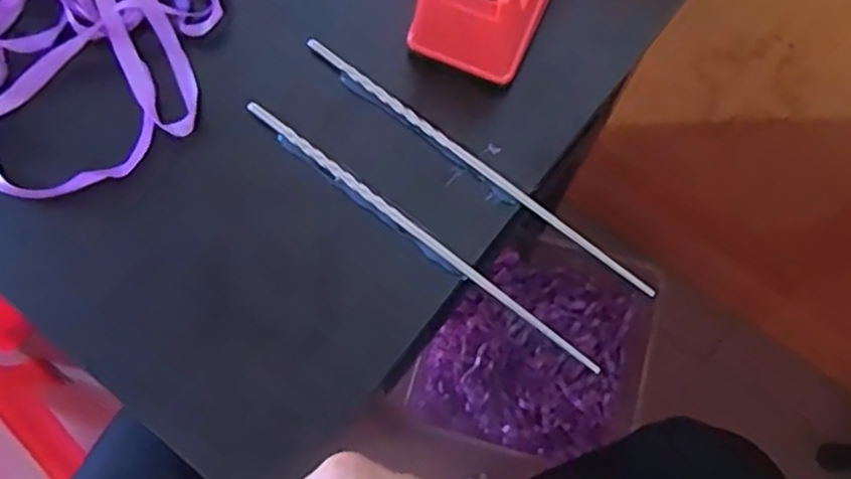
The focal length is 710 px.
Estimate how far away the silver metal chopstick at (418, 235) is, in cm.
36.0
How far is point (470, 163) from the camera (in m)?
0.367
